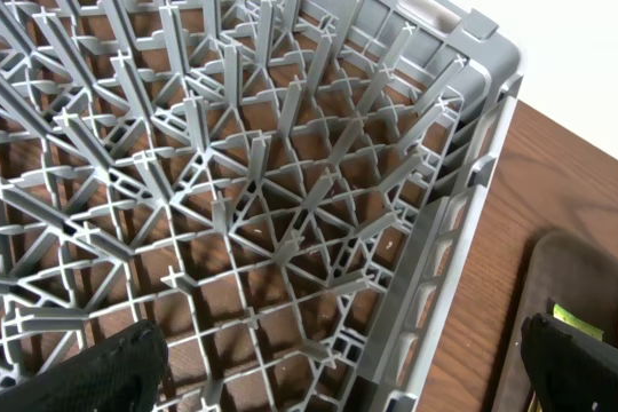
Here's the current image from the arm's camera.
What's the z-distance of the rack at (x=255, y=172) from the camera? A rough figure will do. 12in
Which way should I jog the tool to line it up with the rack at (x=255, y=172), left or right? Left
